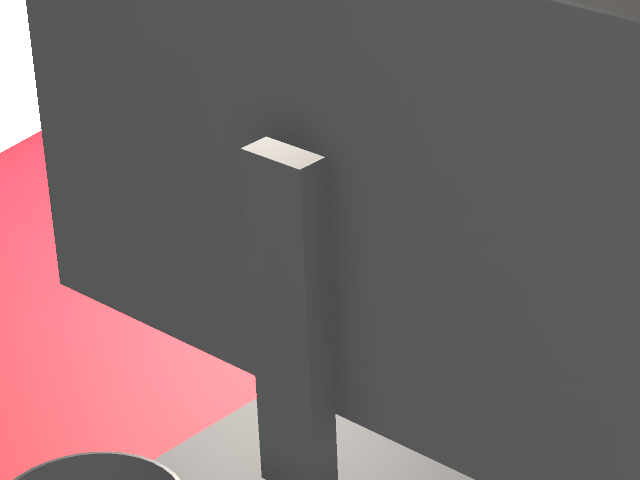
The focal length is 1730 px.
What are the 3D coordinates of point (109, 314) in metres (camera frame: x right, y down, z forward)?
(-0.188, 0.066, 1.540)

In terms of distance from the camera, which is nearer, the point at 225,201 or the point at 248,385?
the point at 225,201

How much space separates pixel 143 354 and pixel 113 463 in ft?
0.654

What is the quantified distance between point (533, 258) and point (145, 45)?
35.1 centimetres

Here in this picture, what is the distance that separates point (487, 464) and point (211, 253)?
26.8 centimetres

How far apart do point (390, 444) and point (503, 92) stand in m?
0.392

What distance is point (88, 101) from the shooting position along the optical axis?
1.313 m

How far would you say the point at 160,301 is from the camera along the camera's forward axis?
1.345 meters

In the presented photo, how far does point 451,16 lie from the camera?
1028mm

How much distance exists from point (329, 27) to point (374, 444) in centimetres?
36.8

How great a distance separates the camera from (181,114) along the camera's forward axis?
1.241m

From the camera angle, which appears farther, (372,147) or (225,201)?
(225,201)

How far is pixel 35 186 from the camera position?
1784 mm

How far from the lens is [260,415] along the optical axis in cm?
126.3

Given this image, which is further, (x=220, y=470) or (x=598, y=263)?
(x=220, y=470)

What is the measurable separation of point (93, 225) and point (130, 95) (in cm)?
14.1

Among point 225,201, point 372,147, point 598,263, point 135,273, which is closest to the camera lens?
point 598,263

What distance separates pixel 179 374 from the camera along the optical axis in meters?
1.445

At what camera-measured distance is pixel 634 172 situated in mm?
976

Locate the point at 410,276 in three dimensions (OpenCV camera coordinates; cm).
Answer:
(6.0, 2.4, 113.7)

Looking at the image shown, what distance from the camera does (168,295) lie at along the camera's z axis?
133.4cm

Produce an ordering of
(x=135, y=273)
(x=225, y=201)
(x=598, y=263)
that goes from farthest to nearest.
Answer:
(x=135, y=273)
(x=225, y=201)
(x=598, y=263)

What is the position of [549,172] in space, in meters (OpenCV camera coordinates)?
(0.136, -0.040, 1.020)
